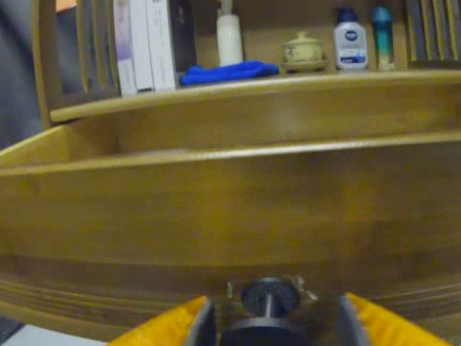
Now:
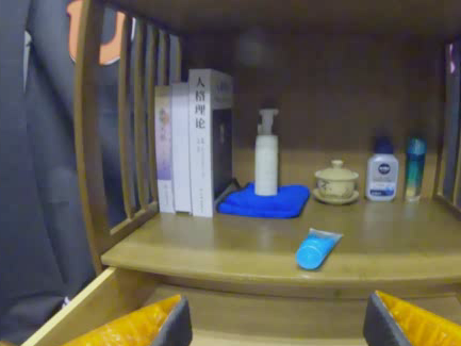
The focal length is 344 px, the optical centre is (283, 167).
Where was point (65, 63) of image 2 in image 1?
[30, 15]
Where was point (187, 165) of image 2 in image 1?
[146, 40]
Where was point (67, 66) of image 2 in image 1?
[32, 17]
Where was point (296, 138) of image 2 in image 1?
[257, 21]
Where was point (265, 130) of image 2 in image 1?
[225, 11]
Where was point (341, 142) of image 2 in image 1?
[304, 20]
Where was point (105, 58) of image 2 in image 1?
[68, 1]
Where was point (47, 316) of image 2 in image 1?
hidden
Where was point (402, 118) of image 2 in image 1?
out of view
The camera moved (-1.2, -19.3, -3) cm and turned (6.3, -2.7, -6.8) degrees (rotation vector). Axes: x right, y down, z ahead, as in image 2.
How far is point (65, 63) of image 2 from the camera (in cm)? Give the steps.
In image 1: (30, 15)
Lens distortion: too large to triangulate
Estimated depth: about 93.1 cm
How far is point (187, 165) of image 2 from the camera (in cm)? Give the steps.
In image 1: (146, 40)
Lens distortion: too large to triangulate
Estimated depth: about 53.4 cm
